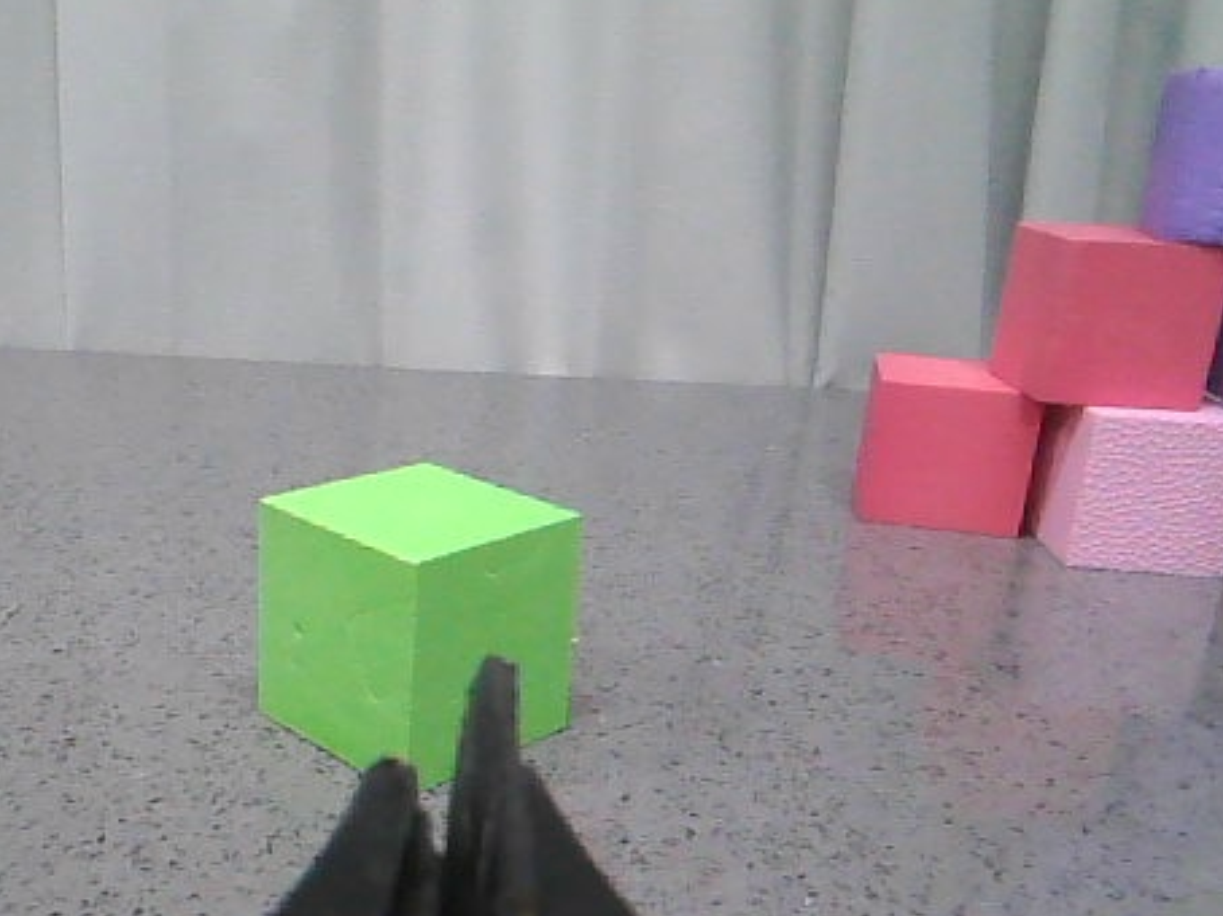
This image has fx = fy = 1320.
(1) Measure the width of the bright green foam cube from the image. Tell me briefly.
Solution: A gripper closing on the bright green foam cube needs an opening of about 84mm.
